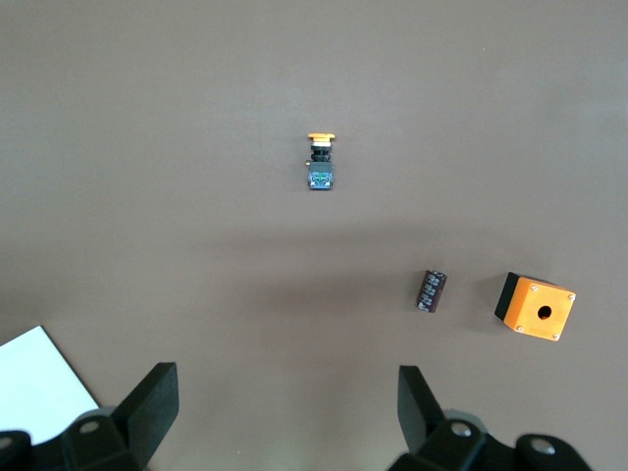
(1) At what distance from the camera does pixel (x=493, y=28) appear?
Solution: Around 0.541 meters.
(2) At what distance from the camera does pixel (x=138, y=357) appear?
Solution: Around 0.628 meters.
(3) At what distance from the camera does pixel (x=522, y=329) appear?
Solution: Around 0.563 meters.
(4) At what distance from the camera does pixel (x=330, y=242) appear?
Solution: Around 0.596 meters.
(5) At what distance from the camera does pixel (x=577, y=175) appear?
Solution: Around 0.581 meters.
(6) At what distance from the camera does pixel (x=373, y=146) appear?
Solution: Around 0.570 meters.
